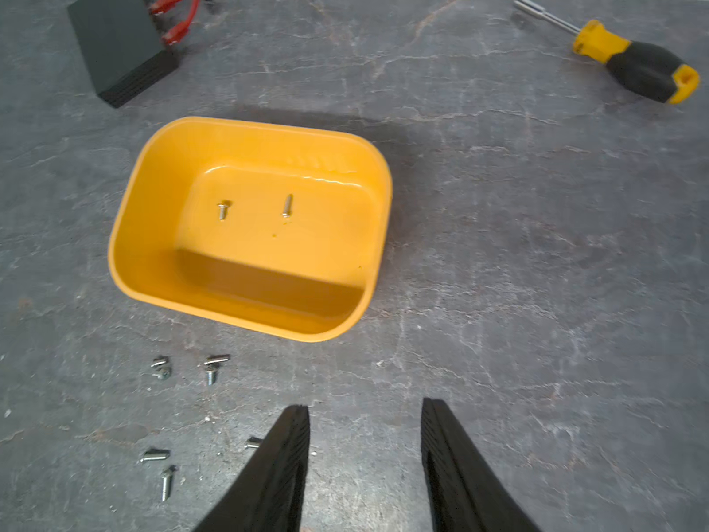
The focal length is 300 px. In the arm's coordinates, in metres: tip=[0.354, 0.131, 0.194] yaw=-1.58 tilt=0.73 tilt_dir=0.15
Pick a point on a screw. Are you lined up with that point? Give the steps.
Screw: at (169, 471)
Going straight down, the gripper lands at: (395, 372)
Error right in the image ≈ -0.214 m
Error up in the image ≈ -0.088 m
Image right, in the arm's axes = (cos(yaw), sin(yaw)) = (cos(-1.58), sin(-1.58)) = (-0.009, -1.000)
Image up, in the arm's axes = (-sin(yaw), cos(yaw)) = (1.000, -0.009)
Move = error right × image right + error up × image up = -0.214 × (-0.009, -1.000) + (-0.088) × (1.000, -0.009) = (-0.086, 0.215) m
New position = tip + move = (0.354, 0.131) + (-0.086, 0.215) = (0.268, 0.346) m
Length of the move = √((-0.086)² + 0.215²) = 0.232 m
Lined up (within 0.02 m)? 0.232 ≥ 0.02, so no
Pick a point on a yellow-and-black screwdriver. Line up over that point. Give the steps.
Yellow-and-black screwdriver: at (647, 69)
Going straight down, the gripper lands at: (395, 372)
Error right in the image ≈ 0.237 m
Error up in the image ≈ 0.253 m
Image right, in the arm's axes = (cos(yaw), sin(yaw)) = (cos(-1.58), sin(-1.58)) = (-0.009, -1.000)
Image up, in the arm's axes = (-sin(yaw), cos(yaw)) = (1.000, -0.009)
Move = error right × image right + error up × image up = 0.237 × (-0.009, -1.000) + 0.253 × (1.000, -0.009) = (0.251, -0.239) m
New position = tip + move = (0.354, 0.131) + (0.251, -0.239) = (0.605, -0.108) m
Length of the move = √(0.251² + (-0.239)²) = 0.347 m
Already lined up (within 0.02 m)? 0.347 ≥ 0.02, so no
